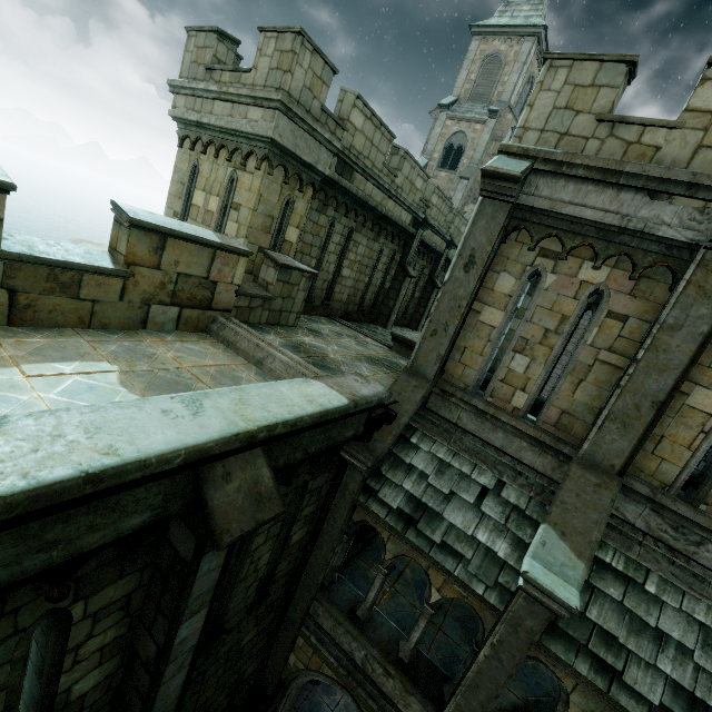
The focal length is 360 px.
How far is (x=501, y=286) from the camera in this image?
6422 mm

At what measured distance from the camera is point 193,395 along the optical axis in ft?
11.7

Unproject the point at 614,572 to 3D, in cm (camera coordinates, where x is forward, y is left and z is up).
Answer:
(523, -380, -318)

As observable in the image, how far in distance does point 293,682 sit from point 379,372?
7073 millimetres

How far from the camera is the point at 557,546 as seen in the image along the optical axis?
5008mm

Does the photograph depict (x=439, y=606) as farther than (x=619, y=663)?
Yes

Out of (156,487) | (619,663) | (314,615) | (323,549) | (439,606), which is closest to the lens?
(156,487)

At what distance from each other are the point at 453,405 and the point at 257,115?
7.41 metres

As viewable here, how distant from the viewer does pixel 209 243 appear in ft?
20.9

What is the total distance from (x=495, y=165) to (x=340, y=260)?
6521 mm

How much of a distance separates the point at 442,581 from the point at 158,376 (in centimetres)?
556

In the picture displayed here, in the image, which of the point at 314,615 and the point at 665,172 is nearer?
the point at 665,172

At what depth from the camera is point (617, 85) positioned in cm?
531

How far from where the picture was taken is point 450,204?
1560 centimetres

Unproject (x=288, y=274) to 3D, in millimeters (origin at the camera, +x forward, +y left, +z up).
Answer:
(8297, 1569, 1906)

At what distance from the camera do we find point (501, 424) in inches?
251

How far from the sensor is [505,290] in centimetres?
638

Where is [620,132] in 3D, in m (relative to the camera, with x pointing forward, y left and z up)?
(5.30, -3.93, 3.32)

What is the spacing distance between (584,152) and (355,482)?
6.54 metres

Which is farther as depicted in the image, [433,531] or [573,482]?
[433,531]

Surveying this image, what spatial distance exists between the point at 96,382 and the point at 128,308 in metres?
2.00

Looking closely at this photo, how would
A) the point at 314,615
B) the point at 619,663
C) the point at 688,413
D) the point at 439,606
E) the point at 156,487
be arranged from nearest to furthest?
the point at 156,487 < the point at 619,663 < the point at 688,413 < the point at 439,606 < the point at 314,615

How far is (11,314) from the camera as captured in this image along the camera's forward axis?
15.3ft
